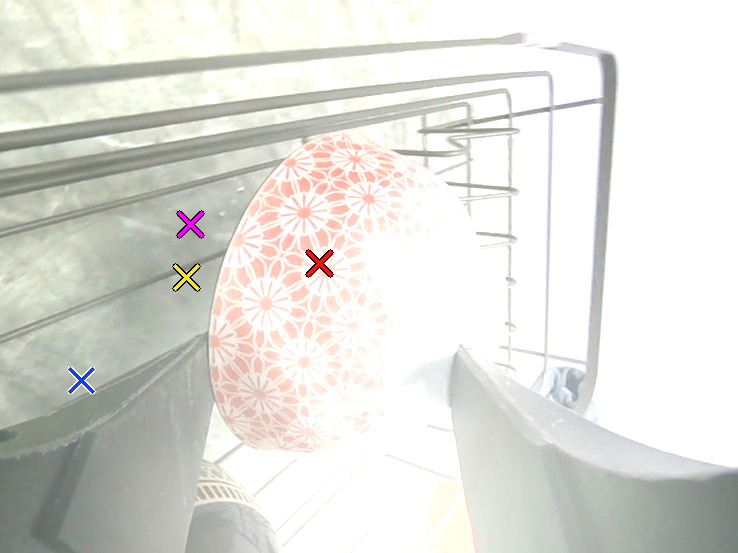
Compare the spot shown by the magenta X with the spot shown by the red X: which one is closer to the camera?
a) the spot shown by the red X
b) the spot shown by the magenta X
a
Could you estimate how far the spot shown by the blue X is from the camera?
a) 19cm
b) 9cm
a
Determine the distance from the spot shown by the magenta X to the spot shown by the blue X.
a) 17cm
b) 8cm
b
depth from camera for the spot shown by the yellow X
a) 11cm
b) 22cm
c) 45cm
b
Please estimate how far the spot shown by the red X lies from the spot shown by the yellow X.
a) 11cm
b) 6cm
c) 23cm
a
